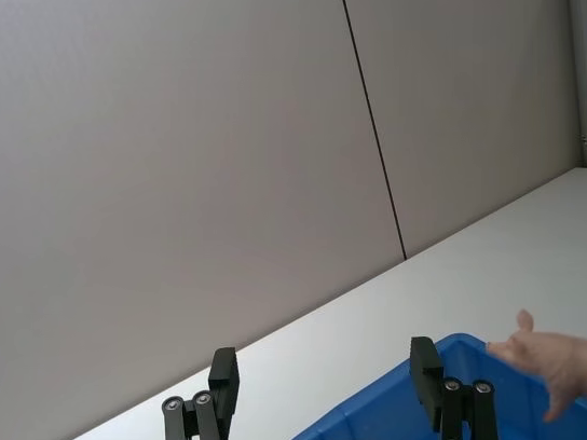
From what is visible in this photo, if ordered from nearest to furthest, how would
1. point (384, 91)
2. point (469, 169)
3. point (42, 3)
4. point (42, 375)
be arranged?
point (42, 3) → point (42, 375) → point (384, 91) → point (469, 169)

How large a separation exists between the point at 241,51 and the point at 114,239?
25.9cm

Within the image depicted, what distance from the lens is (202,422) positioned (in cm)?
14.2

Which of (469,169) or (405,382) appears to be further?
(469,169)

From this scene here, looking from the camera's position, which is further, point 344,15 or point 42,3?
point 344,15

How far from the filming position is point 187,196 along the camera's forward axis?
0.496 meters

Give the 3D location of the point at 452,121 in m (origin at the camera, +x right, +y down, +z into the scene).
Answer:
(0.245, -0.152, 0.646)

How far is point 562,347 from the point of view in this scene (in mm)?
213

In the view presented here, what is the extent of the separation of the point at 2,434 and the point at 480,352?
478mm

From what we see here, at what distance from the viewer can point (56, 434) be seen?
470 millimetres

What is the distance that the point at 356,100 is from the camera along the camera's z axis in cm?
57.4

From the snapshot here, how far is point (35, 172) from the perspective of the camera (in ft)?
1.388

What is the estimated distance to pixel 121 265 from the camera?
0.474m

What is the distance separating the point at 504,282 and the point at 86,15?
0.560m

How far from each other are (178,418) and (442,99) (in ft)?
1.997

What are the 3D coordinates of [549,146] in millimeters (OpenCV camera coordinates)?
(455, -131, 741)

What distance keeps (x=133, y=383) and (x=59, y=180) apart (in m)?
0.246

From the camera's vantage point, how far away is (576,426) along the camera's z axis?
269 mm

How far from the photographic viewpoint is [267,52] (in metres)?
0.511

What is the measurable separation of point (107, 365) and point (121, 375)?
0.86 inches

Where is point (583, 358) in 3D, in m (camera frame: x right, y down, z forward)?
(0.143, 0.068, 0.206)

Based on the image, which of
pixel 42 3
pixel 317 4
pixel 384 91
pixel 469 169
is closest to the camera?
pixel 42 3
